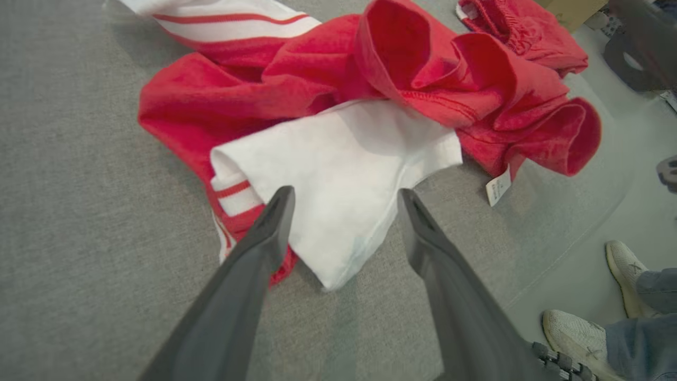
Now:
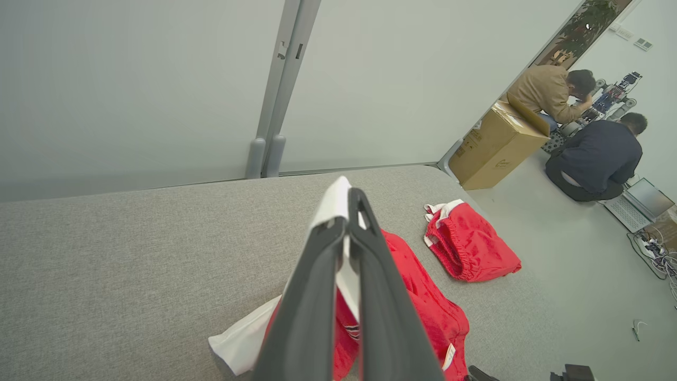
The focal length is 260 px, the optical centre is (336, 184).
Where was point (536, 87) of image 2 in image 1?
out of view
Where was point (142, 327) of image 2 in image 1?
out of view
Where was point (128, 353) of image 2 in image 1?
out of view
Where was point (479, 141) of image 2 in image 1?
hidden
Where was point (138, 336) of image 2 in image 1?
out of view
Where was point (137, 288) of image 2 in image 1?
out of view
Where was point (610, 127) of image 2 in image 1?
out of view
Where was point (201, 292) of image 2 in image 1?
out of view
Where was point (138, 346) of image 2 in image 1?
out of view
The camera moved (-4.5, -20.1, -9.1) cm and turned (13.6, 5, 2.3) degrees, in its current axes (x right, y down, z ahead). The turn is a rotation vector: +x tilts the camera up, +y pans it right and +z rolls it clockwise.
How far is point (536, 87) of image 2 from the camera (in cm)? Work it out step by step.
Same point in image 1: out of view, so can't triangulate
Estimated depth: about 202.2 cm
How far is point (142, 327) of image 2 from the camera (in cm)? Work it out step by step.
Same point in image 1: out of view, so can't triangulate
Estimated depth: about 22.4 cm
